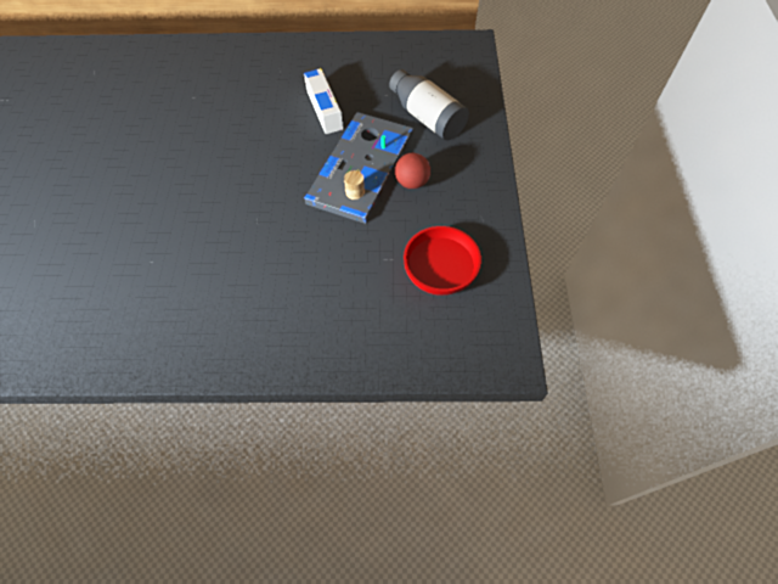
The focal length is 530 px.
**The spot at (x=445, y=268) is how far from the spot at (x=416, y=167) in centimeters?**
12.7

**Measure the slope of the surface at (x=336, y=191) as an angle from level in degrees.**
0

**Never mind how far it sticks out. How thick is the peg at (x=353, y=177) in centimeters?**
2.2

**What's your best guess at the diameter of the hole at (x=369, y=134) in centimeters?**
2.3

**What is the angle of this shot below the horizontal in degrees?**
61

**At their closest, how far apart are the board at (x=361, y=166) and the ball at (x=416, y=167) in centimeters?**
1.0

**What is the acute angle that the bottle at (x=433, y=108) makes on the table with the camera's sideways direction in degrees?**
49

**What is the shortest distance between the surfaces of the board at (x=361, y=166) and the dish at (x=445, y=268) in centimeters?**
6.4

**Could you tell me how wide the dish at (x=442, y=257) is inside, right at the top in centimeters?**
8.0

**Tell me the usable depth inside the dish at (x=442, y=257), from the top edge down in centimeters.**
1.4

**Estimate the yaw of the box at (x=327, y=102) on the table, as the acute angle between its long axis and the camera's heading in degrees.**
19

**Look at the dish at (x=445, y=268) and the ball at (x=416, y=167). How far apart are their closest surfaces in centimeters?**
6.3

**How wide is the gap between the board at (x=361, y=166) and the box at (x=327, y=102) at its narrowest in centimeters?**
1.0

